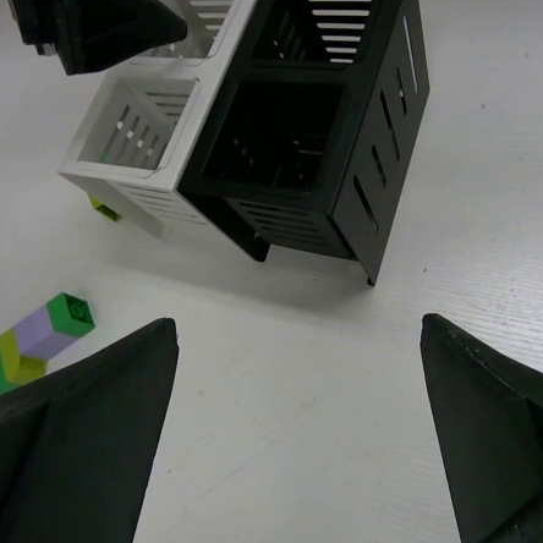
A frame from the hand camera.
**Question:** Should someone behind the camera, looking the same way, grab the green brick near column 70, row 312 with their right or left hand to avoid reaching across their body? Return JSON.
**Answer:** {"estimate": "left"}

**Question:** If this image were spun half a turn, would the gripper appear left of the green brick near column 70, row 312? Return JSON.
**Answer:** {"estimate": "yes"}

